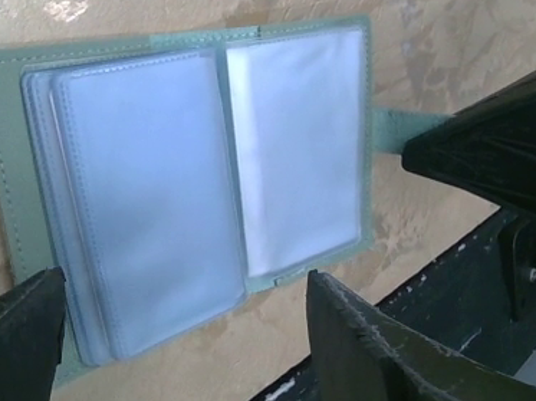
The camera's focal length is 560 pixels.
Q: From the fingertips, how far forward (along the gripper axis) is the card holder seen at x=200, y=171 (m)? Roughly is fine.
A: 0.05
